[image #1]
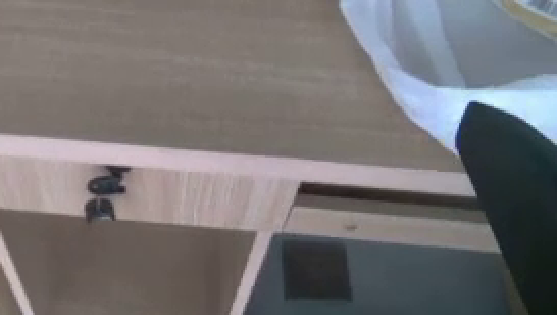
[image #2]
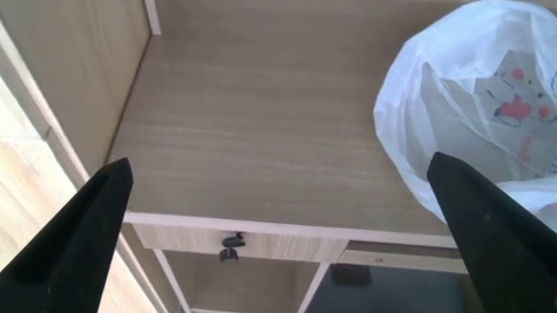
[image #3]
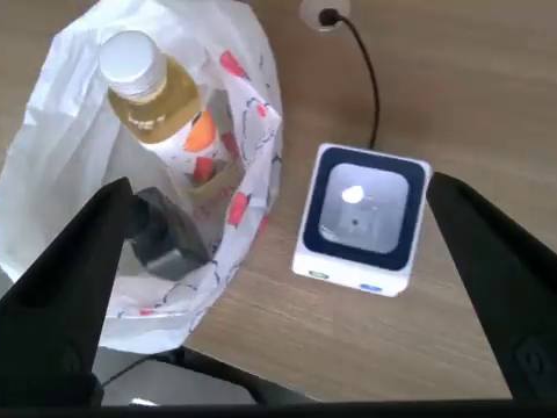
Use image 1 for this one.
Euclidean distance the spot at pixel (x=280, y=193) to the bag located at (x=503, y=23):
23 cm
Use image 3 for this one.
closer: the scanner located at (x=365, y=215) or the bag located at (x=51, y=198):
the scanner
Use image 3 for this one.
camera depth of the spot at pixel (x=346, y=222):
32 cm
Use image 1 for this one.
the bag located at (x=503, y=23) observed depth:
59 cm
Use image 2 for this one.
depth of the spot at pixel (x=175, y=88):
55 cm
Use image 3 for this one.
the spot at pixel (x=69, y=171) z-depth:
40 cm
